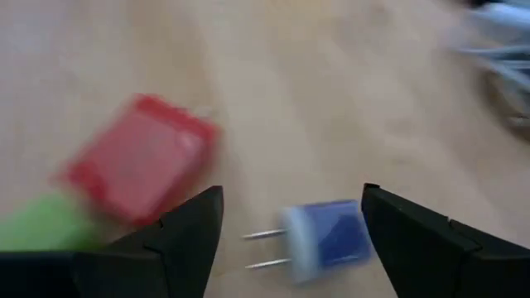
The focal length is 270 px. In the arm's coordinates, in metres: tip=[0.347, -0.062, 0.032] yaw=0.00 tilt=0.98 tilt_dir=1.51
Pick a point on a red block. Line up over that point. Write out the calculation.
Red block: at (141, 157)
Where the gripper would land: (287, 208)
Error right in the image: about -0.066 m
Error up in the image: about 0.017 m
Image right, in the arm's axes = (cos(yaw), sin(yaw)) = (cos(0.00), sin(0.00)) = (1.000, 0.000)
Image up, in the arm's axes = (-sin(yaw), cos(yaw)) = (0.000, 1.000)
Move = error right * image right + error up * image up = -0.066 * (1.000, 0.000) + 0.017 * (0.000, 1.000) = (-0.066, 0.017) m
Target = tip + move = (0.347, -0.062) + (-0.066, 0.017) = (0.281, -0.045) m
Length of the move = sqrt((-0.066)^2 + 0.017^2) = 0.068 m
Lined up before the move (within 0.02 m)? 0.068 >= 0.02, so no
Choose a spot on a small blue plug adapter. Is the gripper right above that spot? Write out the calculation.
Small blue plug adapter: at (325, 238)
Where the gripper would land: (287, 208)
Error right in the image: about 0.014 m
Error up in the image: about -0.015 m
Image right, in the arm's axes = (cos(yaw), sin(yaw)) = (cos(0.00), sin(0.00)) = (1.000, 0.000)
Image up, in the arm's axes = (-sin(yaw), cos(yaw)) = (0.000, 1.000)
Move = error right * image right + error up * image up = 0.014 * (1.000, 0.000) + (-0.015) * (0.000, 1.000) = (0.014, -0.015) m
Target = tip + move = (0.347, -0.062) + (0.014, -0.015) = (0.361, -0.077) m
Length of the move = sqrt(0.014^2 + (-0.015)^2) = 0.021 m
Lined up (within 0.02 m)? 0.021 >= 0.02, so no
